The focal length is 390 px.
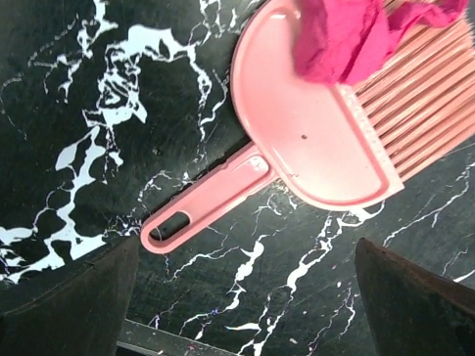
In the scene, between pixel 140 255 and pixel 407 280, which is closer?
pixel 407 280

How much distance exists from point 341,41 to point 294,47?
0.025 m

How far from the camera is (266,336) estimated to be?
254 millimetres

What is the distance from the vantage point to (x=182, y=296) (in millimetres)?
231

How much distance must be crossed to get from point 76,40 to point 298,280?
0.177 meters

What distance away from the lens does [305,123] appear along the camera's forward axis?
0.628ft

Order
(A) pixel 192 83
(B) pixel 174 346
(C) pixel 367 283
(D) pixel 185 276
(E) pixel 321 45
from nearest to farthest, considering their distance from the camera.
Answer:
(C) pixel 367 283 → (E) pixel 321 45 → (A) pixel 192 83 → (D) pixel 185 276 → (B) pixel 174 346

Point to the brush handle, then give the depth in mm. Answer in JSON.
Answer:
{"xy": [201, 202], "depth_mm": 203}

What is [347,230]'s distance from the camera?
0.748 feet

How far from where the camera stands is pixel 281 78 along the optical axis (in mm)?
180

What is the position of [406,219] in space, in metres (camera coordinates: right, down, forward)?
(0.104, 0.026, 0.231)

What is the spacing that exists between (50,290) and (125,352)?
17.9 cm

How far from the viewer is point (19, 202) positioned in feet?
0.635

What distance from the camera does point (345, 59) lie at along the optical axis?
0.162 m

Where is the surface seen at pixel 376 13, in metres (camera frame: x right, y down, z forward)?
(0.056, -0.066, 0.156)

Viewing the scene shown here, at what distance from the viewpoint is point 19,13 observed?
0.162 metres

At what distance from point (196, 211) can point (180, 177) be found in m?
0.020

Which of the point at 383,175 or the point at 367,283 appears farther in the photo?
the point at 383,175

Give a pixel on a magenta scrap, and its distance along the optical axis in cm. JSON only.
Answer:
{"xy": [351, 21], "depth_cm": 15.2}
